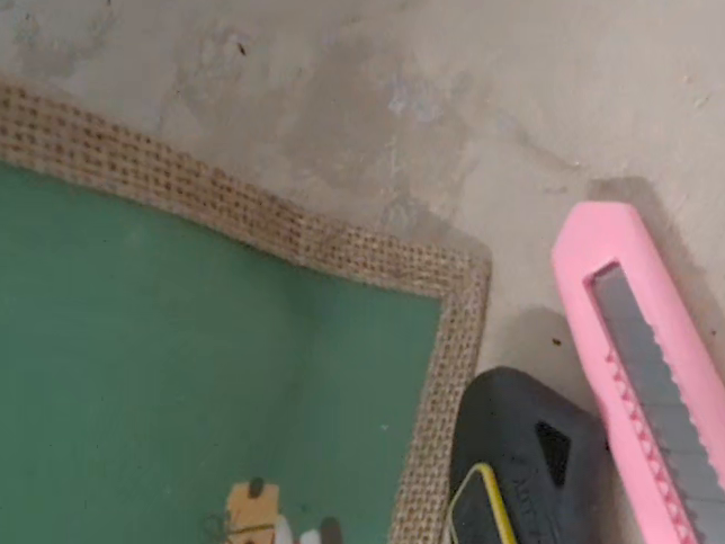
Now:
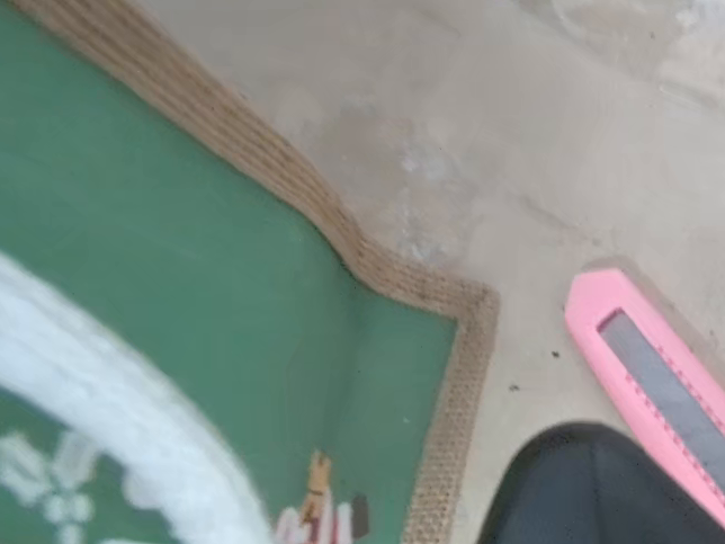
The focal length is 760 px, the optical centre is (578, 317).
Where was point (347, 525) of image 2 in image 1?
out of view
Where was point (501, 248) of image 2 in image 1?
[494, 204]
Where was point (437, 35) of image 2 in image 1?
out of view
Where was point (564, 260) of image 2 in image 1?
[568, 215]
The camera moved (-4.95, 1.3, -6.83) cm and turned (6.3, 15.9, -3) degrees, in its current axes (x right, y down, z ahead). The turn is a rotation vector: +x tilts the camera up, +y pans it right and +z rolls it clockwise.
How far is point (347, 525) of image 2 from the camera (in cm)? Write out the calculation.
In image 1: out of view, so can't triangulate
Depth by eye: about 22.5 cm
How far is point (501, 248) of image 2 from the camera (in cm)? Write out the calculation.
In image 1: (494, 204)
Lens distortion: small, but non-square pixels can throw off triangulation
Depth by eye: about 25.7 cm
